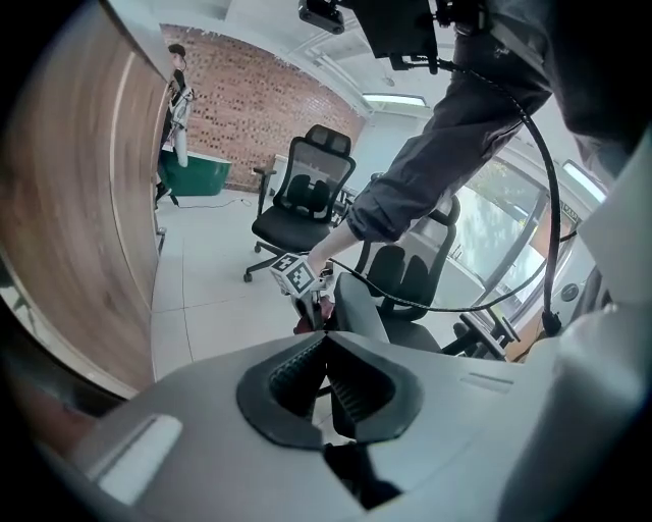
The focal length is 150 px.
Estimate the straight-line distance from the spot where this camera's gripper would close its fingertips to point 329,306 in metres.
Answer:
0.324

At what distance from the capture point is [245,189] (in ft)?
8.483

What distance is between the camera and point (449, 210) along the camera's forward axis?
59.5cm

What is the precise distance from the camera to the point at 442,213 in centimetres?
61.3

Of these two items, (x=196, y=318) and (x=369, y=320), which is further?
(x=196, y=318)

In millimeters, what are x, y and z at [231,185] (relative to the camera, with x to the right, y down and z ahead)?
(-1675, -1293, 2375)

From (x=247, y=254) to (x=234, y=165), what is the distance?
2039 mm

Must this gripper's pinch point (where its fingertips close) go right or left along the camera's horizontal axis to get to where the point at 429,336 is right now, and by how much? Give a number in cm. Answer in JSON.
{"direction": "right", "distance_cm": 46.2}

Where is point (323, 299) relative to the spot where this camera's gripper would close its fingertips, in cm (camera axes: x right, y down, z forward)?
(-1.3, 6.4, 30.9)

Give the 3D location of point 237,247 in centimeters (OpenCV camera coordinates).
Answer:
(-78.6, -8.8, 128.1)

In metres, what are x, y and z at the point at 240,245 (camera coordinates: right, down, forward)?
(-0.778, -0.109, 1.320)

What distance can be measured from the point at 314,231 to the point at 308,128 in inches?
112.41

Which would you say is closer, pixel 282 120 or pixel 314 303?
pixel 314 303

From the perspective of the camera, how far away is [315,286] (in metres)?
0.353

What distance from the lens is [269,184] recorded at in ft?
9.203

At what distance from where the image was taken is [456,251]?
2.357 metres

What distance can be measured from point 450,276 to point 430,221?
1827 millimetres

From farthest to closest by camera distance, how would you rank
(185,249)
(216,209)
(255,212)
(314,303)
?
(255,212) > (216,209) > (185,249) > (314,303)

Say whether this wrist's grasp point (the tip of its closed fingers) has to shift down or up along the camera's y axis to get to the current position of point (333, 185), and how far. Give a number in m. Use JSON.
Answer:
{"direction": "up", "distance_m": 0.617}

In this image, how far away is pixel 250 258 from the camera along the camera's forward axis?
1228 millimetres

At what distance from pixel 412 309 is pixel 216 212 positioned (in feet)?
6.996

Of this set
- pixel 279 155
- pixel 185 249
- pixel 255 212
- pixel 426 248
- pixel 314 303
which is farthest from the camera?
pixel 279 155

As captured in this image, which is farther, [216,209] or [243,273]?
[216,209]

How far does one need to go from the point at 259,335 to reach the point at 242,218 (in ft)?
4.854

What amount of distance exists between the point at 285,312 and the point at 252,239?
88.8 centimetres

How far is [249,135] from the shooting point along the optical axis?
6.653 feet

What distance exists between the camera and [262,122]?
2015 mm
